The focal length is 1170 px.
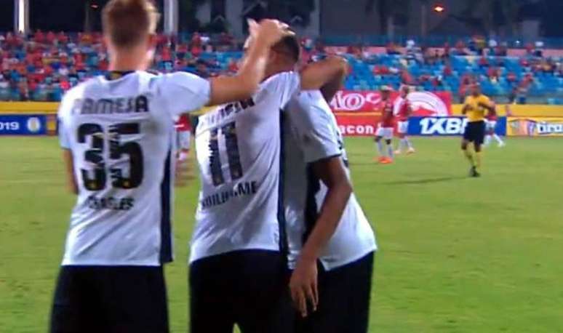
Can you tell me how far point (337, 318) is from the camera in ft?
17.5

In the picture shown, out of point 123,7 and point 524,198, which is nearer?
point 123,7

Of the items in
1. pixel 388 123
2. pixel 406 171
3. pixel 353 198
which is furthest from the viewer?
pixel 388 123

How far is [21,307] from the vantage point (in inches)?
374

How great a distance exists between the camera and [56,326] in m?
4.57

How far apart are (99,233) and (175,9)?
48432mm

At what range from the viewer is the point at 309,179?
520cm

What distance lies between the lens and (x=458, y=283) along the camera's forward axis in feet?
35.7

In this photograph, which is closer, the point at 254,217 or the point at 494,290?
the point at 254,217

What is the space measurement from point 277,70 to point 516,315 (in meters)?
5.03

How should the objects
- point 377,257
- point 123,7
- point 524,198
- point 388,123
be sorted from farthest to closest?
point 388,123, point 524,198, point 377,257, point 123,7

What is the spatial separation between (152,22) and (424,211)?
43.3ft

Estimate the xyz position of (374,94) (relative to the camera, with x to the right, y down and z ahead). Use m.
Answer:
(3.52, -2.75, 44.47)

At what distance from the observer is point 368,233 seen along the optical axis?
551 centimetres

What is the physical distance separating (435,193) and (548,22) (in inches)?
2192

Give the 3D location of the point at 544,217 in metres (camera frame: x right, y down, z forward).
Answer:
(3.76, 0.73, 16.77)

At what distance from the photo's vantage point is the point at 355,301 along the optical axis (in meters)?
5.37

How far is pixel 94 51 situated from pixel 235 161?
164 ft

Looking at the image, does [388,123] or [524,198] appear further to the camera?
[388,123]

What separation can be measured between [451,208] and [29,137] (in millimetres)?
25050

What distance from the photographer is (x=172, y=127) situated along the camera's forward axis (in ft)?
14.9

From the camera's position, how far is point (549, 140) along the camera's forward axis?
41500 millimetres

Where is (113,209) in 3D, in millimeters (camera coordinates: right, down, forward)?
(-649, 167, 4516)
